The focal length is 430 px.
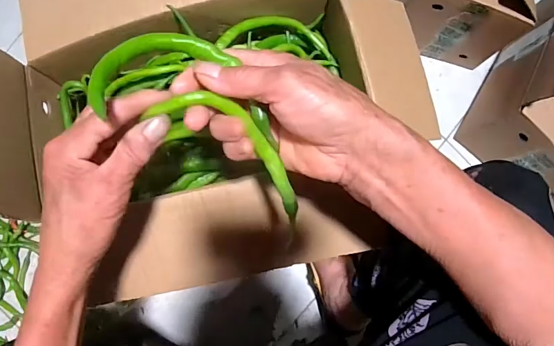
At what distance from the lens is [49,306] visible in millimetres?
239

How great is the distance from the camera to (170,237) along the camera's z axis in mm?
402

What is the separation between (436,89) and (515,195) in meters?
0.536

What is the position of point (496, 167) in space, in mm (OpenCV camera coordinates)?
(184, -13, 328)

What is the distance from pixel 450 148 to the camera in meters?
0.761

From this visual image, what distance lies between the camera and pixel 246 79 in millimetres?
253

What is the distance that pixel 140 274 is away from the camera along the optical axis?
0.409m

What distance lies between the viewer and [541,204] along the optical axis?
29.6cm

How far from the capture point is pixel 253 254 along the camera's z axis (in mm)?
409

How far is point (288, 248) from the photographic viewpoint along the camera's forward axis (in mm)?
413

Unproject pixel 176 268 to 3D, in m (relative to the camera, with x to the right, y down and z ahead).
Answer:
(-0.100, 0.094, 0.411)

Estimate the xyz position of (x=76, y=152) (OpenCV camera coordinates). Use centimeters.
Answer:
(-12.5, -1.8, 24.9)

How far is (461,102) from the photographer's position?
2.519 feet
